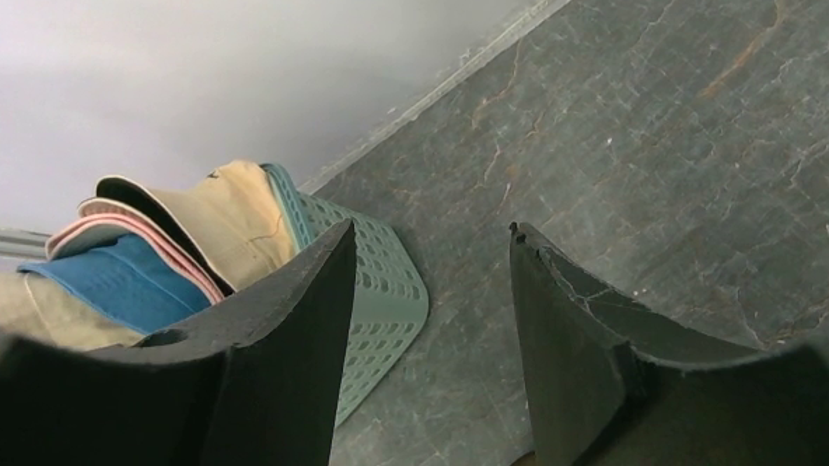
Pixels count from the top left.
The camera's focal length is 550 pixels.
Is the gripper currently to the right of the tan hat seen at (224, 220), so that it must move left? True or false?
true
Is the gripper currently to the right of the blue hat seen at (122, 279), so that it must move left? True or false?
true
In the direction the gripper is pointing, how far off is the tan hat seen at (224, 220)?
approx. 18.0 cm
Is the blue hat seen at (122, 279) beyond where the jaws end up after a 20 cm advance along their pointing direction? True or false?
false
